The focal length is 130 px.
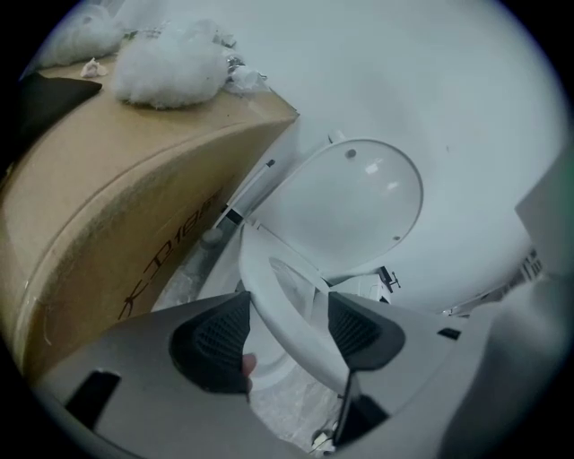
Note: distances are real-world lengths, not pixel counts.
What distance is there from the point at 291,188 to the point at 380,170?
0.193 meters

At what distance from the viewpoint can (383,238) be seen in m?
0.345

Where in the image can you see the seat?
(287,300)

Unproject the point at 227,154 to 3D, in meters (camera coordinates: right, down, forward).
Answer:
(-0.086, -0.107, 0.170)

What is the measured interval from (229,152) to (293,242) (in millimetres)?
309

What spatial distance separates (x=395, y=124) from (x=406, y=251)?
2.331 feet

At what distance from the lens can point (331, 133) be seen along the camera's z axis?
240 millimetres

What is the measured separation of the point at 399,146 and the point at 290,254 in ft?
1.746

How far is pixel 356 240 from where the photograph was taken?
36.9cm

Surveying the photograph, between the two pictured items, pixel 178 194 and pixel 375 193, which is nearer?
pixel 178 194

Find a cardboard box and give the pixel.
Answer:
(108,198)

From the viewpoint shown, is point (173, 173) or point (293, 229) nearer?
point (173, 173)

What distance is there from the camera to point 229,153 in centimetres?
17.1

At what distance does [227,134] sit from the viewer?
0.387 ft

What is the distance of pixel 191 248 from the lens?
0.598 metres

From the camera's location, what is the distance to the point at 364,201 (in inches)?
11.20

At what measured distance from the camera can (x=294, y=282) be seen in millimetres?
431

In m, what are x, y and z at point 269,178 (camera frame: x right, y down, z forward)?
(-0.079, -0.222, 0.566)

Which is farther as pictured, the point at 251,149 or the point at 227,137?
the point at 251,149
